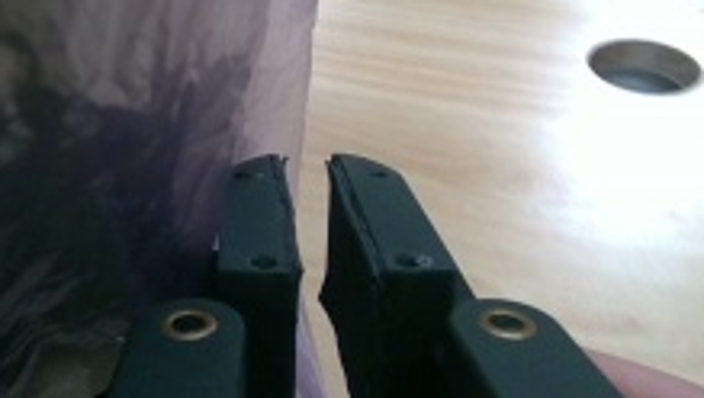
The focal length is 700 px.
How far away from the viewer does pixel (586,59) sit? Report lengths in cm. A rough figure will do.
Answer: 36 centimetres
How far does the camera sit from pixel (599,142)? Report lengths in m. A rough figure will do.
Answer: 0.32 metres
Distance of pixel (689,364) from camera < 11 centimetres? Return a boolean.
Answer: false
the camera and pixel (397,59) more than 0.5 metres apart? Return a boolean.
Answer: false
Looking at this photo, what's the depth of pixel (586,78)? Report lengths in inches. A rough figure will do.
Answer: 14 inches
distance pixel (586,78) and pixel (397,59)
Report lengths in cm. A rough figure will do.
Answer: 9 centimetres
